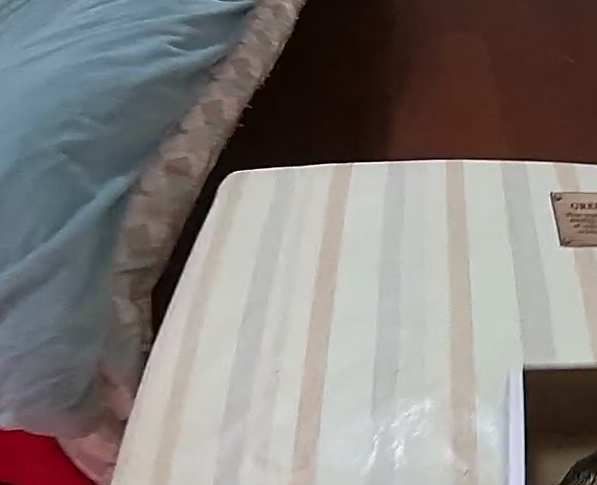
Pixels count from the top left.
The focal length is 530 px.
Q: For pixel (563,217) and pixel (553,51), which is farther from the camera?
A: pixel (553,51)
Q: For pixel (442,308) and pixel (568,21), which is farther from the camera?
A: pixel (568,21)
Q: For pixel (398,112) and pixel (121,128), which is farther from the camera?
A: pixel (398,112)
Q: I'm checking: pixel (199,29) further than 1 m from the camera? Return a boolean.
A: false
